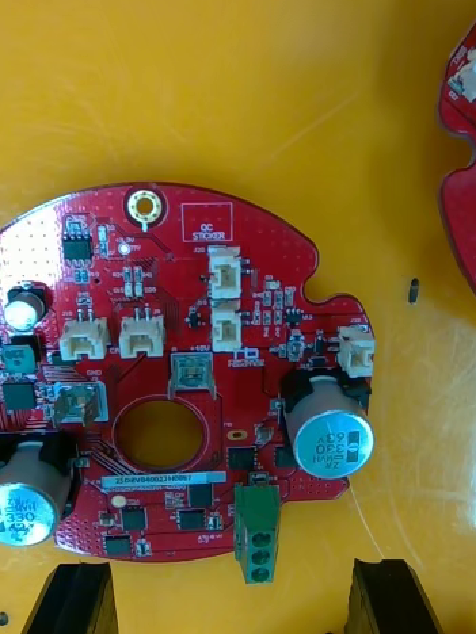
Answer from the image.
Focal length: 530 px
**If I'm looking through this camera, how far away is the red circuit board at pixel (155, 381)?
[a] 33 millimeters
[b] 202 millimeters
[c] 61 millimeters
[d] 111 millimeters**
d

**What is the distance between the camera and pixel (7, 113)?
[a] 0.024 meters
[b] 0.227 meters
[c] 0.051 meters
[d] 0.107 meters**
d

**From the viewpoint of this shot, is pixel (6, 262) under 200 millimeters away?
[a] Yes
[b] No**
a

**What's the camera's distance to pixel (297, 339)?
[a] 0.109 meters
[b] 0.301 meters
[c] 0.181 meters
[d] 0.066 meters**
a

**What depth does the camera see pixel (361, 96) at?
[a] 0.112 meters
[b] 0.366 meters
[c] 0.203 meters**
a

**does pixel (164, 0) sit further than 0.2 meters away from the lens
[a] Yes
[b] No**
b

